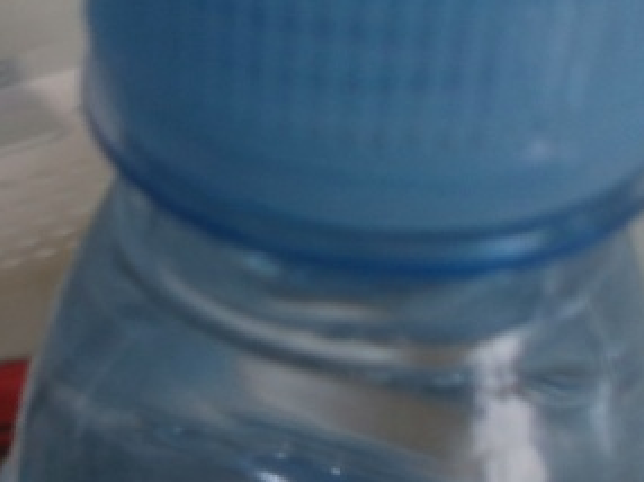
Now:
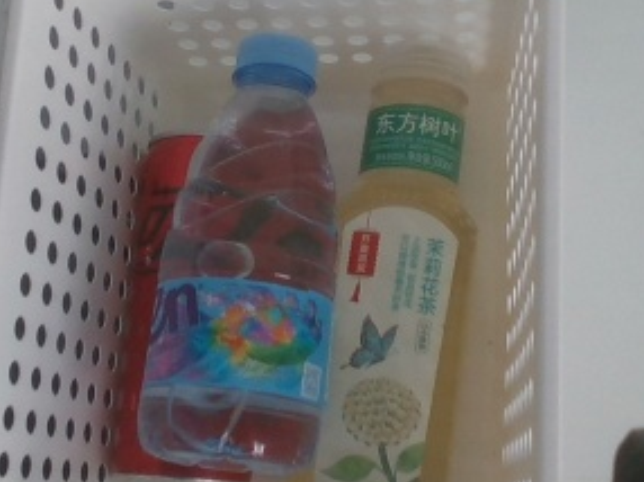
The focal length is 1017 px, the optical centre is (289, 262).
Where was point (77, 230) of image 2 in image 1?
out of view
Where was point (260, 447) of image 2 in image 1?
out of view
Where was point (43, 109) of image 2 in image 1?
out of view
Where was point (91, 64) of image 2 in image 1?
out of view
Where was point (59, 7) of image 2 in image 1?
out of view
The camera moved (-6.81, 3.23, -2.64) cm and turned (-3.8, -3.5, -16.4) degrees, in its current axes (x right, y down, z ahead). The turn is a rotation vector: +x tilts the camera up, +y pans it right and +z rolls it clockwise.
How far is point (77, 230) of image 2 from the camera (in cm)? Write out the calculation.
Match in image 1: out of view, so can't triangulate
Depth: about 38.2 cm
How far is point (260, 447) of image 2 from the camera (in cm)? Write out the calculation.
Match in image 1: out of view, so can't triangulate
Depth: about 32.6 cm
